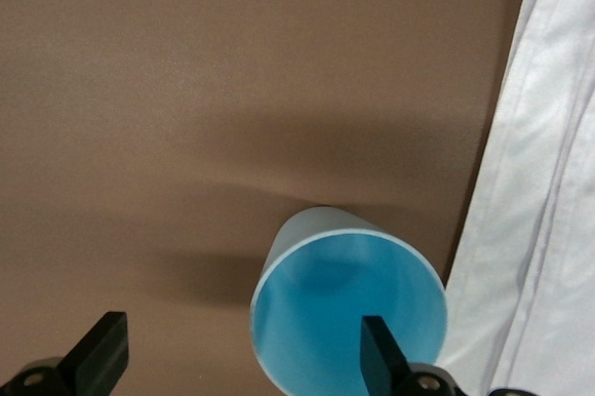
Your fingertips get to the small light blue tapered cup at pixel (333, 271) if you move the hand 4.8 centimetres to the right, 0.4 centimetres up and 7.1 centimetres forward.
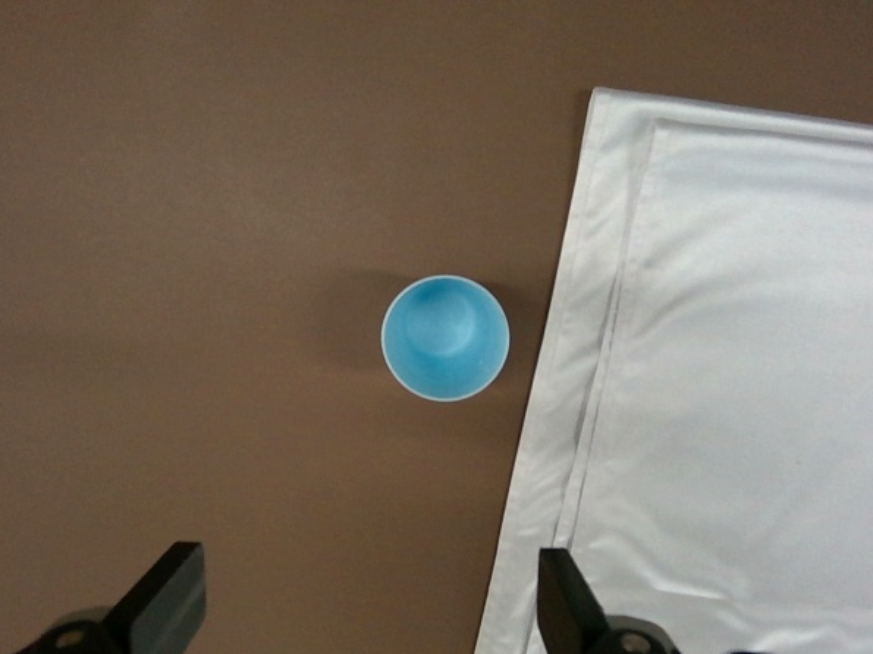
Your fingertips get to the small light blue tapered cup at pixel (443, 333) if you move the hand 3.6 centimetres to the right, 5.8 centimetres up and 26.3 centimetres forward.
